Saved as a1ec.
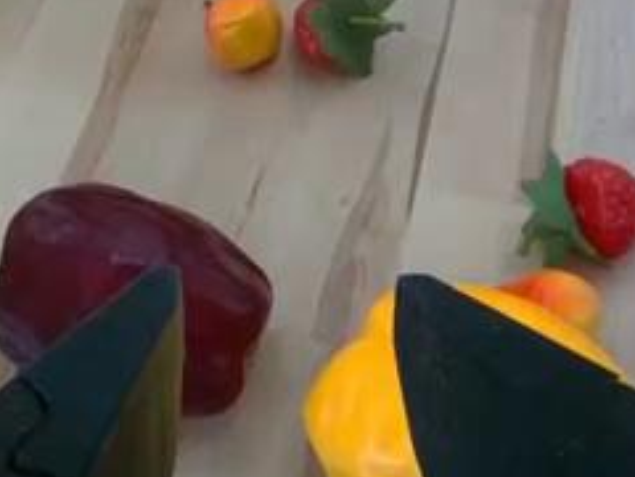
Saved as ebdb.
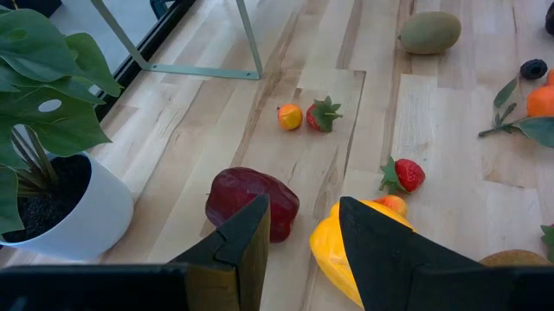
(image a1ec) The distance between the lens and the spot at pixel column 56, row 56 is 0.348 metres.
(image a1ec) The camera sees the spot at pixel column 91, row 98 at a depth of 0.336 metres.
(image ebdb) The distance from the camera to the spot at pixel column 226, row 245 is 0.066 metres.
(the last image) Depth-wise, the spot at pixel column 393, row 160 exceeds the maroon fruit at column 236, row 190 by 0.055 metres.
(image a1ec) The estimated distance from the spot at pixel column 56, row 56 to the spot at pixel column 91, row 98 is 0.030 metres.
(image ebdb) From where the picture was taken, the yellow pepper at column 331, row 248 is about 0.202 metres away.
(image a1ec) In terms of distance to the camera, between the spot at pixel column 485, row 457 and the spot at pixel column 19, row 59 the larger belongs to the spot at pixel column 19, row 59.
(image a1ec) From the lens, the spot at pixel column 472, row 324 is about 0.092 metres away.
